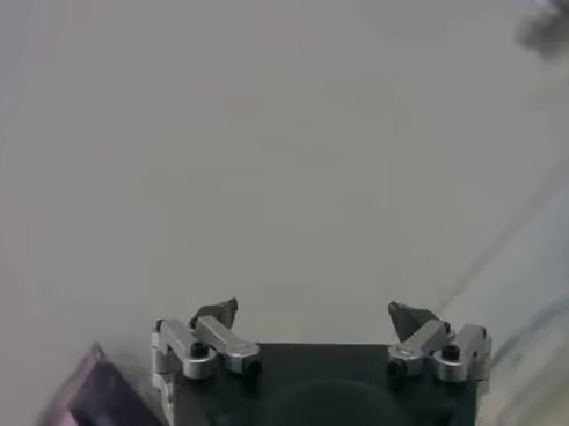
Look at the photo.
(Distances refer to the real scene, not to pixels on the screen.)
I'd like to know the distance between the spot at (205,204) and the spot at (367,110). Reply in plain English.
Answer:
The vector from the spot at (205,204) to the spot at (367,110) has a length of 264 mm.
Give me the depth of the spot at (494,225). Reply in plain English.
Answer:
The estimated depth of the spot at (494,225) from the camera is 578 mm.
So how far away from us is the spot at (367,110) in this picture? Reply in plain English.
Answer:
The depth of the spot at (367,110) is 530 mm.
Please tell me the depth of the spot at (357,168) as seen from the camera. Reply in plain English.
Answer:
The spot at (357,168) sits 547 mm from the camera.
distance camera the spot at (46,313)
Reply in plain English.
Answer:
Looking through the camera, the spot at (46,313) is about 569 mm away.
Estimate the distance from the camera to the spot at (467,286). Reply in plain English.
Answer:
The camera's distance to the spot at (467,286) comes out to 570 mm.
